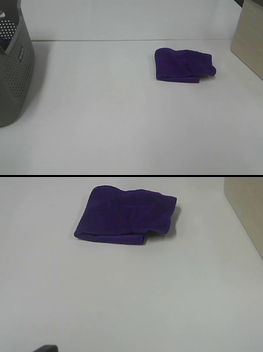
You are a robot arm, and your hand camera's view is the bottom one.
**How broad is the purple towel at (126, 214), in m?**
0.167

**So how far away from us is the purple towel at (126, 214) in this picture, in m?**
0.543

